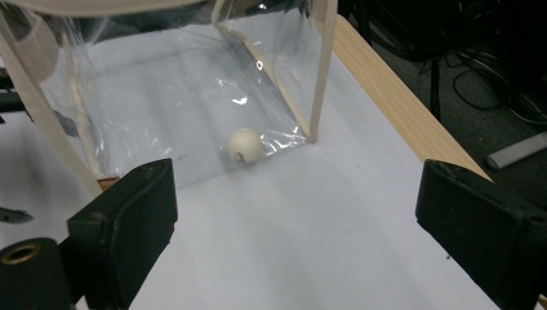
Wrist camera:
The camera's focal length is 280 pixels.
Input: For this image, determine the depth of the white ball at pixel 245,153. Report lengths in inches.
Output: 12.9 inches.
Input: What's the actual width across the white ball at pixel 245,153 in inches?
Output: 1.5 inches.
